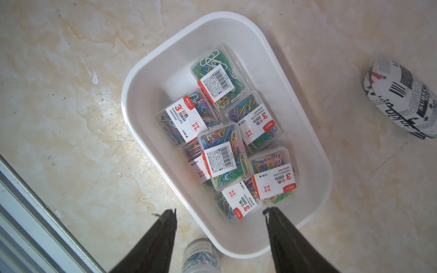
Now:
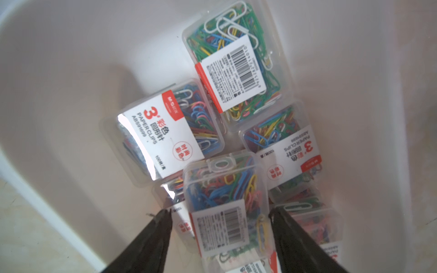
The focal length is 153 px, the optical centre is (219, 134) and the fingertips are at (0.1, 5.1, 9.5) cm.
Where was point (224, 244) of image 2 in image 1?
[223, 168]
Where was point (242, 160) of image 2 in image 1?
[227, 124]
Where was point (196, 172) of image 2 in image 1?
[203, 132]
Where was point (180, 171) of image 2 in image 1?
[195, 138]
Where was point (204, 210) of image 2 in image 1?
[210, 148]
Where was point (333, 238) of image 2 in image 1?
[285, 162]
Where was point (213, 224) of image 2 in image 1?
[215, 156]
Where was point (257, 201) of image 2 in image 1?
[239, 147]
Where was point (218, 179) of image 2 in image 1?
[215, 133]
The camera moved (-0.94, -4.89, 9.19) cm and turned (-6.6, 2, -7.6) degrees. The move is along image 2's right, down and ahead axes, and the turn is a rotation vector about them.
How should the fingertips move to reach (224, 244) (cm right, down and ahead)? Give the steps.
Match in image 1: (223, 168)
Lens distortion: small
With the camera's turn undone = (223, 168) rotated by (6.6, -2, 7.6) degrees = (214, 150)
Disparity in y = 150 − 244 = -94 px
Pixels from centre = 150 − 134 = 16 px
Depth = (focal length × move down − pixels from centre × move ahead) ÷ disparity = (153 × (-4.89) − 16 × 9.19) ÷ (-94) = (-748.17 − 147.04) ÷ (-94) = -895.21 ÷ (-94) = 9.5 cm
Right of the camera ≈ 0.3 cm
Down from the camera ≈ 6.4 cm
Offset = (right, down, depth) − fingertips = (0.3, 6.4, 9.5) − (0.1, 5.1, 9.5) = (0.2, 1.3, 0.0) cm
Would closing now pinch that exact spot? maybe
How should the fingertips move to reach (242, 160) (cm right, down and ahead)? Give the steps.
Match in image 1: (227, 124)
Lens distortion: small
With the camera's turn undone = (227, 124) rotated by (6.6, -2, 7.6) degrees = (224, 107)
Disparity in y = 107 − 160 = -53 px
Pixels from centre = 107 − 134 = -27 px
Depth = (focal length × move down − pixels from centre × move ahead) ÷ disparity = (153 × (-4.89) − (-27) × 9.19) ÷ (-53) = (-748.17 − (-248.13)) ÷ (-53) = -500.04 ÷ (-53) = 9.4 cm
Right of the camera = (x − centre x) × depth ÷ focal length = (242 − 219) × 9.4 ÷ 153 = 1.4 cm
Down from the camera = (y − centre y) × depth ÷ focal length = (160 − 134) × 9.4 ÷ 153 = 1.6 cm
Offset = (right, down, depth) − fingertips = (1.4, 1.6, 9.4) − (0.1, 5.1, 9.5) = (1.3, -3.5, -0.1) cm
Would closing now pinch that exact spot? no
